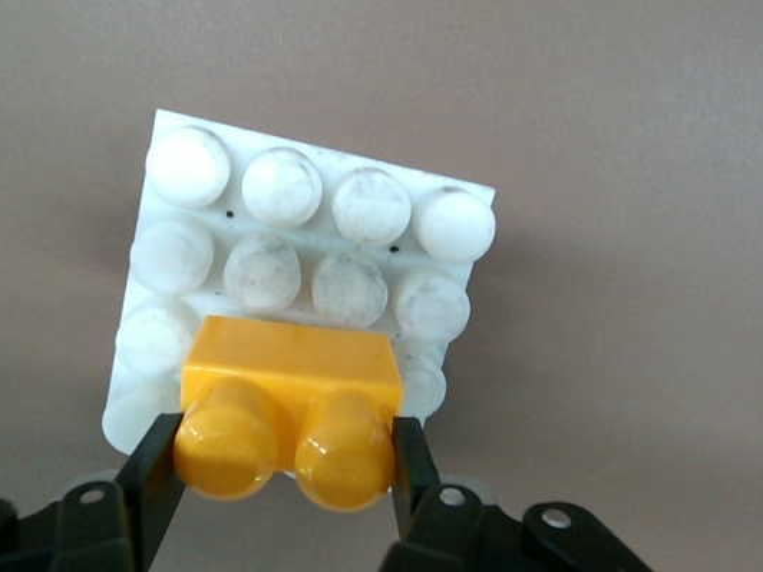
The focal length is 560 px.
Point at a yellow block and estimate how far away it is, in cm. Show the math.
Pixel: (278, 396)
Edges: (181, 403), (390, 424)
Span in pixels = sqrt((390 - 181)**2 + (424 - 403)**2) = 210 px
True span ~ 5.7 cm
Depth = focal length * true span / span in pixels = 560 * 5.7 / 210 = 15.2 cm
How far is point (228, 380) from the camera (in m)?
0.15
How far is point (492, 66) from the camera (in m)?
0.21
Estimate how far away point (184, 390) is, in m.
0.15
